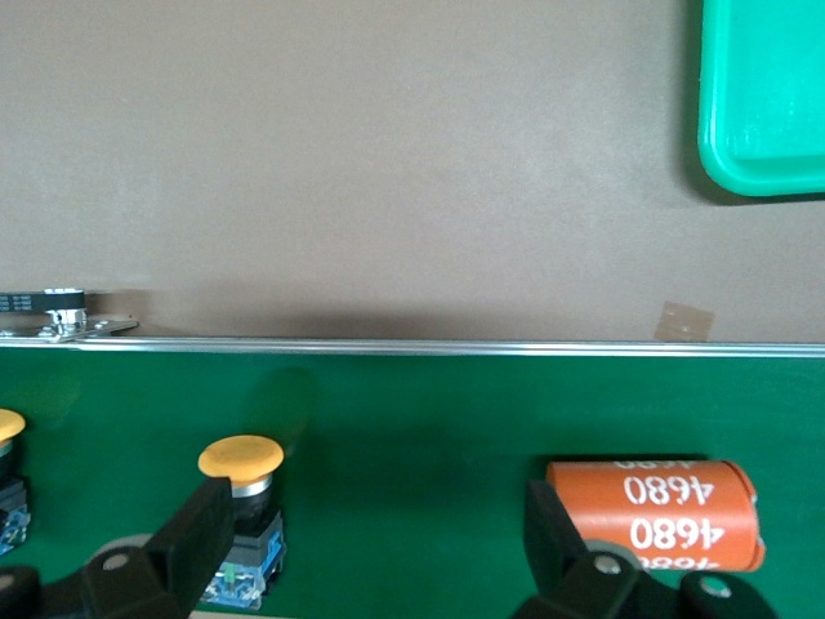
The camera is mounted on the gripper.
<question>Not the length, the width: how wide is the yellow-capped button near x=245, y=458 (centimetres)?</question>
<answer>approx. 3.8 centimetres</answer>
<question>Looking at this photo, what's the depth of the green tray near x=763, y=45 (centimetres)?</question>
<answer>approx. 26.5 centimetres</answer>
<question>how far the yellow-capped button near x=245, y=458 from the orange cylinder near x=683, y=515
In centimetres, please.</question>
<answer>approx. 19.7 centimetres</answer>
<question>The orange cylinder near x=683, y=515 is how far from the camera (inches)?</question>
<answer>approx. 8.2 inches</answer>
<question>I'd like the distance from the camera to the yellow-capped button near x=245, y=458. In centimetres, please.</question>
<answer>approx. 23.5 centimetres</answer>
